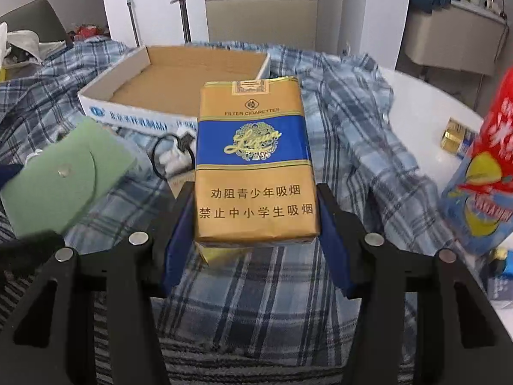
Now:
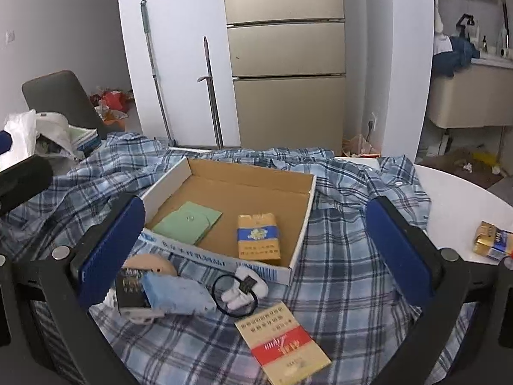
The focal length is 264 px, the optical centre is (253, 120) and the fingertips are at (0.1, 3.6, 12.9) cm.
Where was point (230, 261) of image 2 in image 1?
[172, 122]
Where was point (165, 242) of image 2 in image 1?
[112, 112]
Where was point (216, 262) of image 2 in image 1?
[159, 127]
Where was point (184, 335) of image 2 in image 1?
[115, 198]
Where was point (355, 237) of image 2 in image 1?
[308, 111]
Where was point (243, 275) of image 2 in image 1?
[182, 132]
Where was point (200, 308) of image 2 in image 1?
[134, 167]
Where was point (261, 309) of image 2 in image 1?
[197, 166]
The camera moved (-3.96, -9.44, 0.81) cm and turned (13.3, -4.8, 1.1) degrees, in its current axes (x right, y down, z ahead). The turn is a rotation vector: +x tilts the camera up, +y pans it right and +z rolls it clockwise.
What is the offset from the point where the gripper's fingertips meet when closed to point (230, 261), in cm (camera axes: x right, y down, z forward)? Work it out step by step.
Match in image 1: (172, 122)
Lens distortion: too large to triangulate
Depth ~ 27.3 cm
Right of the camera ~ -2.6 cm
Down from the camera ~ 16.2 cm
Offset = (right, down, depth) - fingertips = (-2.6, 16.2, 27.3) - (0.1, 3.6, 12.9) = (-2.7, 12.6, 14.4) cm
Would closing now pinch that exact spot? no
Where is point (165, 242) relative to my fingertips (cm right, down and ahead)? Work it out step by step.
Match in image 1: (112, 112)
Lens distortion: too large to triangulate
Depth ~ 30.6 cm
Right of the camera ~ -11.5 cm
Down from the camera ~ 15.9 cm
Offset = (right, down, depth) - fingertips = (-11.5, 15.9, 30.6) - (0.1, 3.6, 12.9) = (-11.6, 12.3, 17.7) cm
Would closing now pinch that exact spot? no
